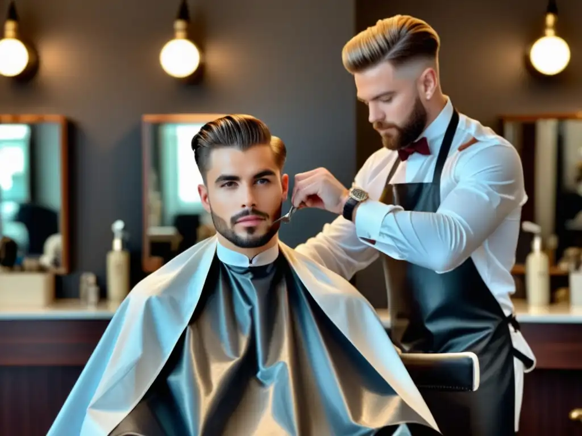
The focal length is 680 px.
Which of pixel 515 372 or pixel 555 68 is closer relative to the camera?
pixel 515 372

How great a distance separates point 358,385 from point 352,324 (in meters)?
0.14

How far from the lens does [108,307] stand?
2.91m

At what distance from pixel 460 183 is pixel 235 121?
656mm

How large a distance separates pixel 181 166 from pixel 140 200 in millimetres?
261

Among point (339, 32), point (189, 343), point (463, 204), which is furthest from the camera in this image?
point (339, 32)

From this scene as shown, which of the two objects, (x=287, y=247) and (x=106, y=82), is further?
(x=106, y=82)

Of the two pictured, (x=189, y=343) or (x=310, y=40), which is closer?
(x=189, y=343)

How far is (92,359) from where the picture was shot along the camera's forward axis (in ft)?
5.06

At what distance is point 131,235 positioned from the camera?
315cm

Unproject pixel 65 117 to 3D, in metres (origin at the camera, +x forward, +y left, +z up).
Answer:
(3.10, 1.02, 0.46)

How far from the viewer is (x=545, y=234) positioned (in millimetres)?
3104

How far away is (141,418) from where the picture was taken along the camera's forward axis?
133cm

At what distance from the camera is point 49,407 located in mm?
2967

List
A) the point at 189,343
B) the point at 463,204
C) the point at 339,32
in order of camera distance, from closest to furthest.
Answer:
the point at 189,343
the point at 463,204
the point at 339,32

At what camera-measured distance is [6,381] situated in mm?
2967

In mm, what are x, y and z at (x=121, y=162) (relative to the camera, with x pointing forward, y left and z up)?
(3119, 775, 256)

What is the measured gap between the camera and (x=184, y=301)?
5.06ft

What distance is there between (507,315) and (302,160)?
52.0 inches

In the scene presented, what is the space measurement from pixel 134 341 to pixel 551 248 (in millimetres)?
2243

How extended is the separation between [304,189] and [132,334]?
0.57m

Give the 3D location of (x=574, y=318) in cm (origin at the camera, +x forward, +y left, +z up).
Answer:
(271, -113, -40)

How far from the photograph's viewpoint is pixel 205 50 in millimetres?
3049
